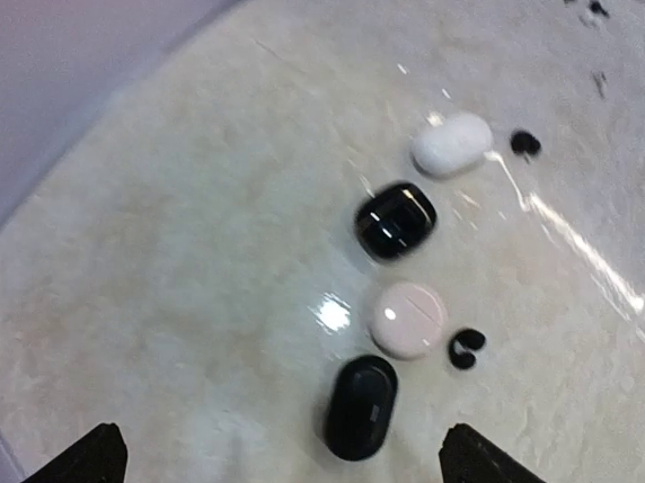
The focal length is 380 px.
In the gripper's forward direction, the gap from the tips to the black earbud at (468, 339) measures 4.8 inches.
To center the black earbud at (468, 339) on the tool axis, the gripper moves 4.8 inches right and 2.3 inches down.
